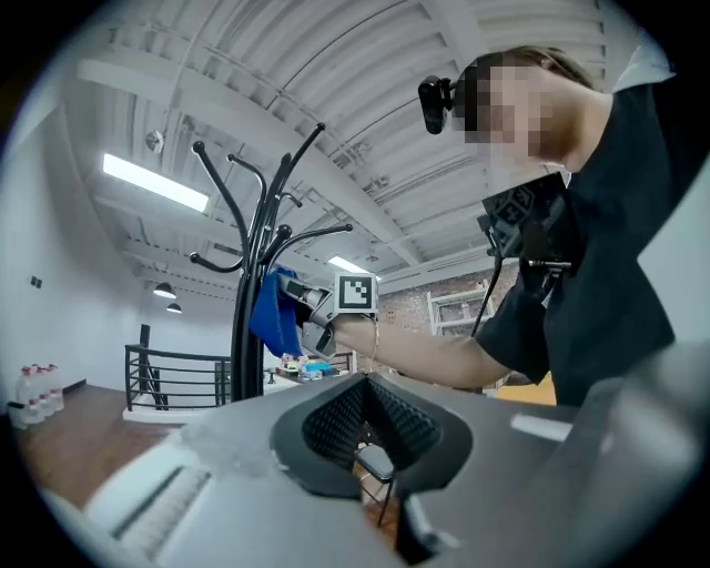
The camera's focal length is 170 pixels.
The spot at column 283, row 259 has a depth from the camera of 299 cm.
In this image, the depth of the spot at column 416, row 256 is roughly 309 cm.
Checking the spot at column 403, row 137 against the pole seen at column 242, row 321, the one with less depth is the pole seen at column 242, row 321.
